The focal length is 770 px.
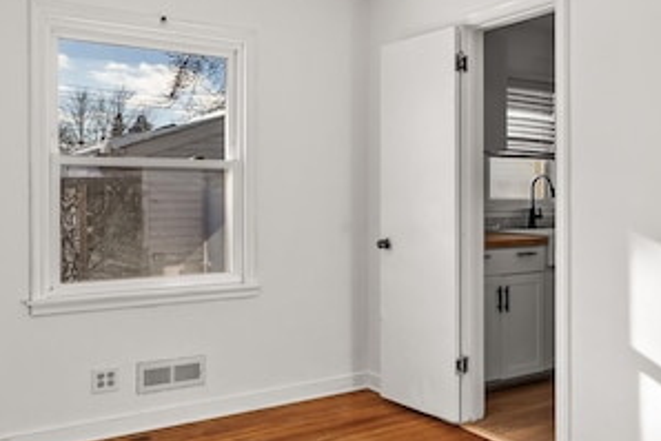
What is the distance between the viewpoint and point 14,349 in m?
3.72

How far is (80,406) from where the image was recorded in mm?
3887

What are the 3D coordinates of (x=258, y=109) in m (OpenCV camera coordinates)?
(-0.40, -0.63, 4.34)

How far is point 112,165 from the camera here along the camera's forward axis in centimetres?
400

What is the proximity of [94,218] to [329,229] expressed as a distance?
4.45 feet

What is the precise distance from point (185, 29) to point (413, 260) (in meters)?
1.76

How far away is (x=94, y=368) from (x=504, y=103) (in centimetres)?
333

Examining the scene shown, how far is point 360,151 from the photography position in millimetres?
4715

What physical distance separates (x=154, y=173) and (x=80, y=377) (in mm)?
1093

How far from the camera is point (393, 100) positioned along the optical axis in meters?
4.35

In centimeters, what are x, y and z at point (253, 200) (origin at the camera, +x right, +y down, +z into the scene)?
(-42, -12, 434)

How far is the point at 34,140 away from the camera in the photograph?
3.73m

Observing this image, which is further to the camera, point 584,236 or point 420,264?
point 420,264

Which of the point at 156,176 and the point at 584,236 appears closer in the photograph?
the point at 584,236

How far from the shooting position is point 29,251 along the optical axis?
3.74 m

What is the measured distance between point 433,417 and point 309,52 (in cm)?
219

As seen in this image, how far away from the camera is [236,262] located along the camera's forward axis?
14.3 ft

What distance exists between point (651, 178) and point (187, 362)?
2522 mm

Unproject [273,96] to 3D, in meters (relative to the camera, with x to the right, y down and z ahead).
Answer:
(-0.32, -0.71, 4.39)

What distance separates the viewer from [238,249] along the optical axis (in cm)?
435
